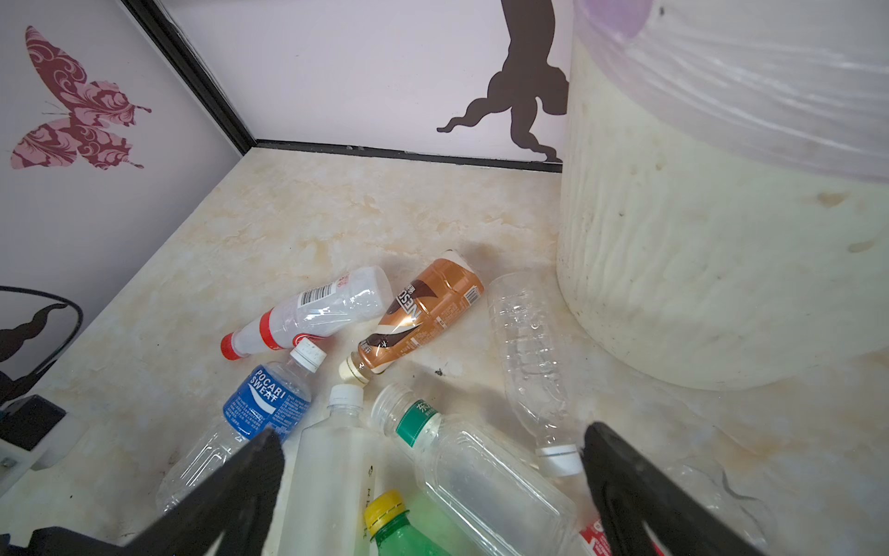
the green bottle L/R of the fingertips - left
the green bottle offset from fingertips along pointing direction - 5.3 centimeters
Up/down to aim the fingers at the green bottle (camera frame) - down
